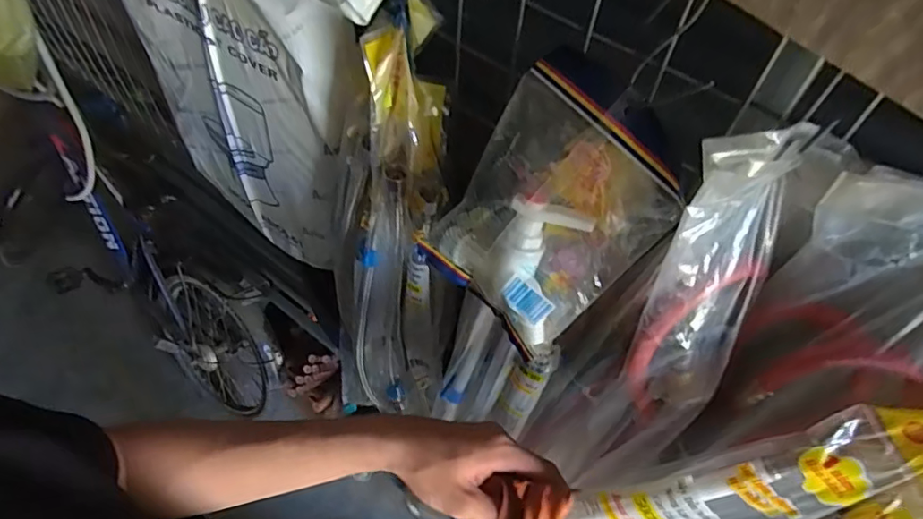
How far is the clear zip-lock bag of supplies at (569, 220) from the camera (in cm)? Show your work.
Edges: (467, 285), (651, 112)
Physical span ~ 17.5 cm
Span in pixels = sqrt((651 - 467)**2 + (285 - 112)**2) = 253 px
Focal length ~ 540 px
Distance = focal length * physical span / span in pixels = 540 * 17.5 / 253 = 37.4 cm
